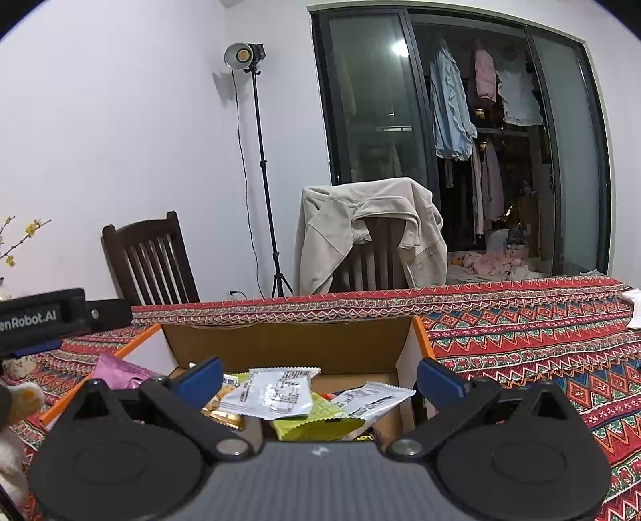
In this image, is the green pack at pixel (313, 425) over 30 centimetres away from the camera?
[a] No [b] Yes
a
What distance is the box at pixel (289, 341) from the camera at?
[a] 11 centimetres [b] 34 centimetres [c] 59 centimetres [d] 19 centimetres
b
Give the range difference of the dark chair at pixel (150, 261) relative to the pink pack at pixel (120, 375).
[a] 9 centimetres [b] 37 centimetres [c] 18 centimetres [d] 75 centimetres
d
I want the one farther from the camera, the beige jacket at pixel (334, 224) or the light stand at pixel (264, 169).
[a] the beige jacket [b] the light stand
b
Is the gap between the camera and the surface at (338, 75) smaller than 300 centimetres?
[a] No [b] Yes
b
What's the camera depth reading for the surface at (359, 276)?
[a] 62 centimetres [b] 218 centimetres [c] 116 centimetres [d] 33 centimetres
c
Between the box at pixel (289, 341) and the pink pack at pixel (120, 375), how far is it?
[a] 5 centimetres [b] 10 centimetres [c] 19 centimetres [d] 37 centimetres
c
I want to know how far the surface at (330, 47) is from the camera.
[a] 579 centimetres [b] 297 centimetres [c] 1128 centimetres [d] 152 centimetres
d
